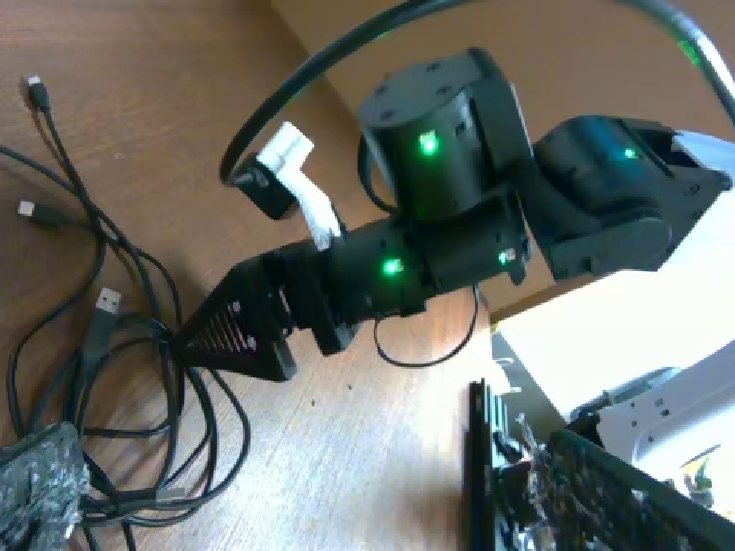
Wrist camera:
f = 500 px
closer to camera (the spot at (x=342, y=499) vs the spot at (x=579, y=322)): The spot at (x=342, y=499)
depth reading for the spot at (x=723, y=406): 42.8 cm
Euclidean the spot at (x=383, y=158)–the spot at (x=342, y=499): 27.0 cm
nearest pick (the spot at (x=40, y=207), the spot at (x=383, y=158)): The spot at (x=383, y=158)
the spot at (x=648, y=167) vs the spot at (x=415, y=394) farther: The spot at (x=415, y=394)
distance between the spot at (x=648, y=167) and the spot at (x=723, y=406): 28.1 cm
